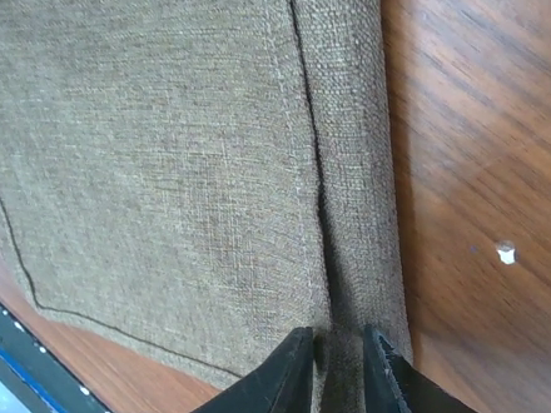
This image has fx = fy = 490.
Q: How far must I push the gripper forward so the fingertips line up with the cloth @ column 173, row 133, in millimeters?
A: Roughly 60 mm
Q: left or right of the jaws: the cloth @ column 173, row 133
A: Left
